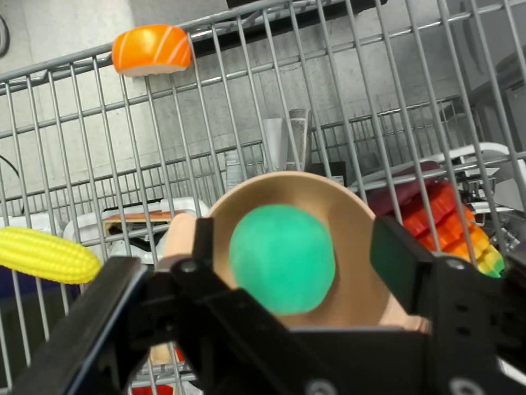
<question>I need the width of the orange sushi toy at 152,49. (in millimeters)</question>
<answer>33</answer>
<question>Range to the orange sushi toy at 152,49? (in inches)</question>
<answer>11.1</answer>
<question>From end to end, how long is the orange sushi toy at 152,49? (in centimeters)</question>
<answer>5.9</answer>
